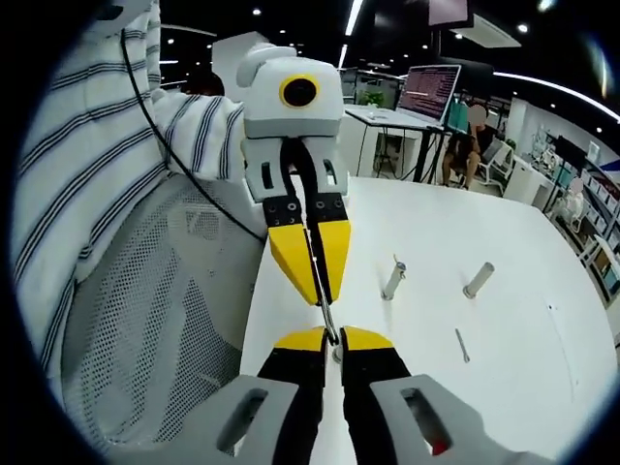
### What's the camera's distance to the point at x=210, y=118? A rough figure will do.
184 millimetres

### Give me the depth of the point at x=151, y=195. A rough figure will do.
173 millimetres

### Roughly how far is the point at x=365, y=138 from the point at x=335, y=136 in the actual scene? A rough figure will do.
1804 millimetres

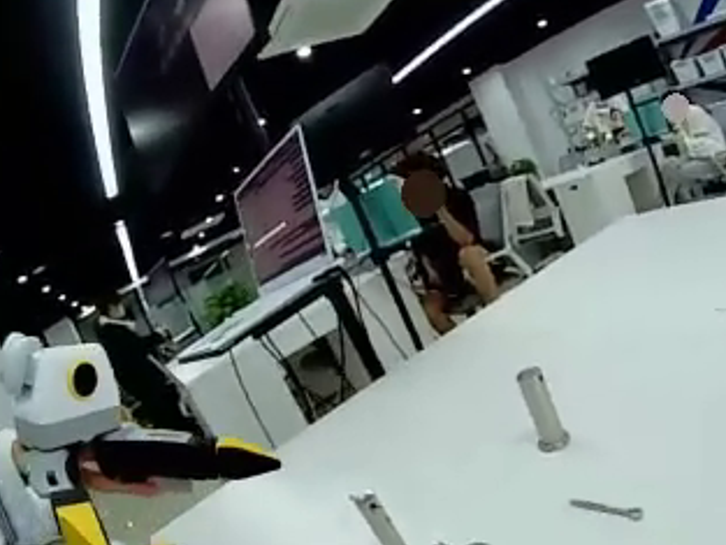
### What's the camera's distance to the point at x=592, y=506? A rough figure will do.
247 millimetres

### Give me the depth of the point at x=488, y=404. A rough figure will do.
464 millimetres

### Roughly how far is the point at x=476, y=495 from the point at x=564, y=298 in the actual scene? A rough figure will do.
441 millimetres

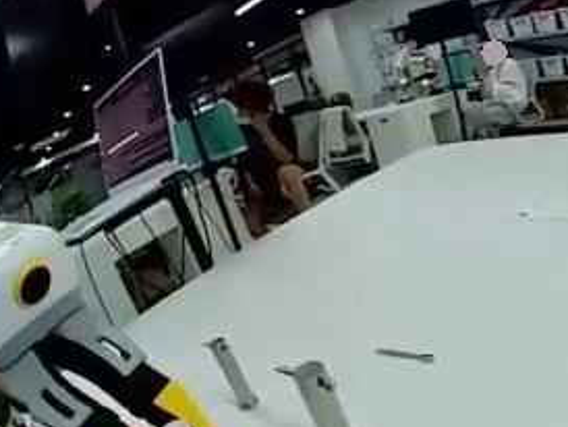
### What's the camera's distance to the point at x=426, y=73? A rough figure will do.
4376 millimetres

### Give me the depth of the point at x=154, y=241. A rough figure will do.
2149 millimetres

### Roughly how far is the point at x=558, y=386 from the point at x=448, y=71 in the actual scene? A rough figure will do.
3876 millimetres

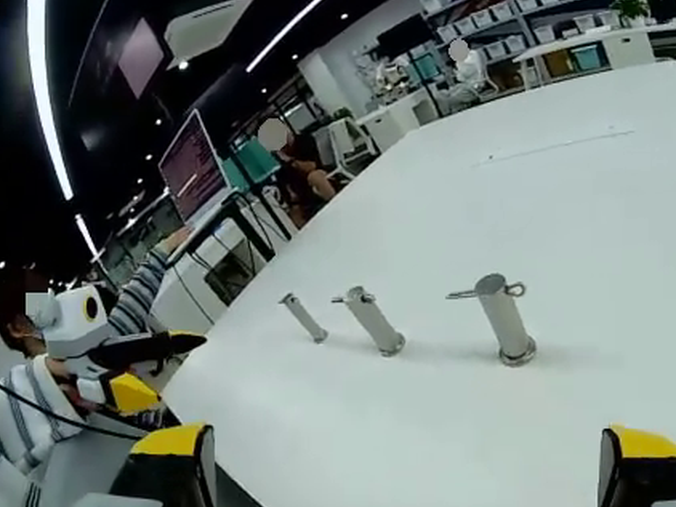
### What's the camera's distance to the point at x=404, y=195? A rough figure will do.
611 millimetres

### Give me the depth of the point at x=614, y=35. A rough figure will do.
1470 millimetres

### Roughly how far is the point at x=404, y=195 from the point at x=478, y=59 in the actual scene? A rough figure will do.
4366 millimetres

